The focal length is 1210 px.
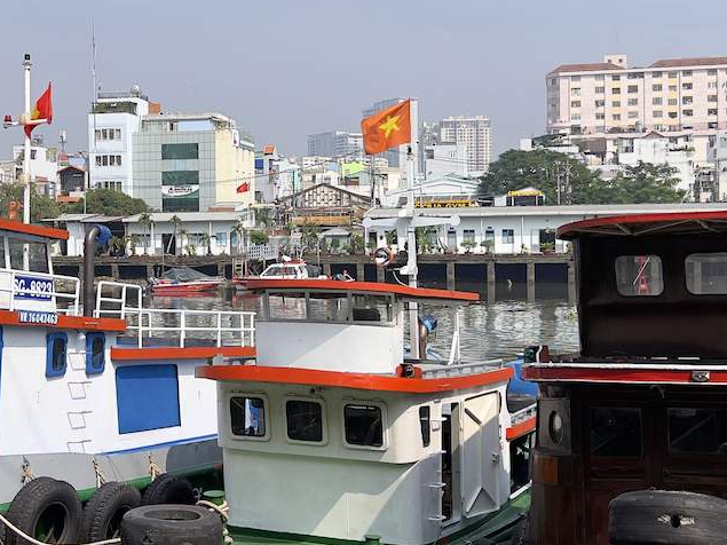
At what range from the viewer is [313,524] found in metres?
10.7

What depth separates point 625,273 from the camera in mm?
9893

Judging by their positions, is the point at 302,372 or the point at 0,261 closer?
the point at 302,372

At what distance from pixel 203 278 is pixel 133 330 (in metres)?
9.95

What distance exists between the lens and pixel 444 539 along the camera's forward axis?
11.0 metres

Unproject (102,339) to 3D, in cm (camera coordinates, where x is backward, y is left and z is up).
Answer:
(-1317, 288, -74)

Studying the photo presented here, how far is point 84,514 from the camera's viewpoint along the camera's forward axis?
11.4 meters

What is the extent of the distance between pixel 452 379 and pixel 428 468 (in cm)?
83

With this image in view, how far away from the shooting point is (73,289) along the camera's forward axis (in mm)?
13544

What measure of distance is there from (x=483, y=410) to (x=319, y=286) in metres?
2.61

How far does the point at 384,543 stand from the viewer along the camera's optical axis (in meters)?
10.6

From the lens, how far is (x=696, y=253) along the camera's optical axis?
958 cm

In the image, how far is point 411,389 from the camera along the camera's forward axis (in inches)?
400

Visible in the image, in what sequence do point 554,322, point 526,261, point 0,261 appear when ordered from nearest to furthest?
point 0,261 < point 554,322 < point 526,261

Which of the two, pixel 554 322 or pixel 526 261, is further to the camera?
pixel 526 261

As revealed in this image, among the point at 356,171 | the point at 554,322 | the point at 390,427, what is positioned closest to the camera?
the point at 390,427

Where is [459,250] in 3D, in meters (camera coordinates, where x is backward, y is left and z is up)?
(-69.11, -5.27, 1.26)

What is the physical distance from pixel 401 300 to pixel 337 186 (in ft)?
215

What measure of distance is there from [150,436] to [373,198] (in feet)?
24.6

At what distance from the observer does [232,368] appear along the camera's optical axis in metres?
10.7

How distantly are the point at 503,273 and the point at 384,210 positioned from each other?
99.5 ft

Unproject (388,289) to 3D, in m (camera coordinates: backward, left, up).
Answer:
(-10.44, -0.20, -0.14)

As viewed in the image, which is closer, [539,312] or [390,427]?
[390,427]
